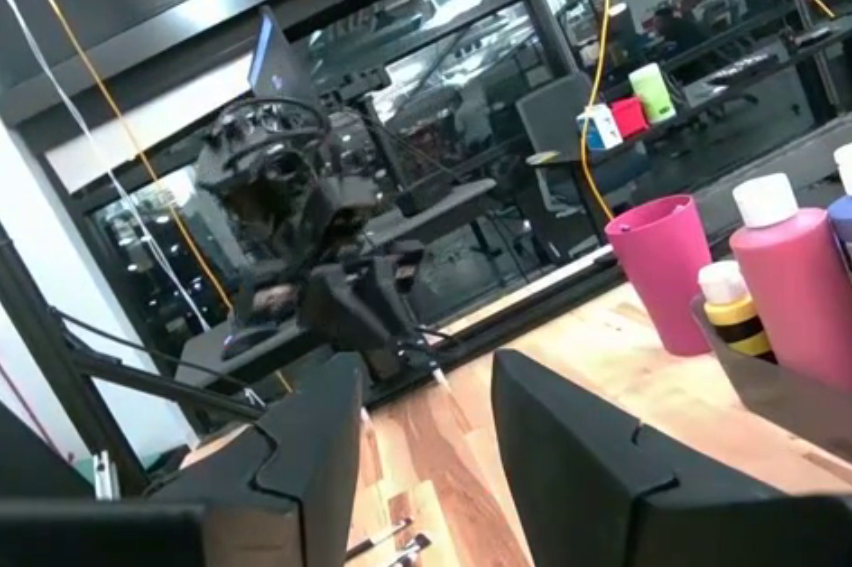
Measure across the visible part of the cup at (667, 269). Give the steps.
Real size: about 14.3 cm
Endpoints: (646, 205), (696, 354)
Size in the image = sqrt((696 - 646)^2 + (354 - 205)^2) = 157 px
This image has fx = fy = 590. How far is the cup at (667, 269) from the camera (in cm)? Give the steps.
Distance from the camera = focal length * real size / size in the image = 590 * 14.3 / 157 = 53.7 cm
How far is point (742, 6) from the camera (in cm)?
360.3
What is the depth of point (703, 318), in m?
0.427
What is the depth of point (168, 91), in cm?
380.3
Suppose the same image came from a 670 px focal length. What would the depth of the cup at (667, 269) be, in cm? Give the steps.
Distance from the camera = focal length * real size / size in the image = 670 * 14.3 / 157 = 61.0 cm
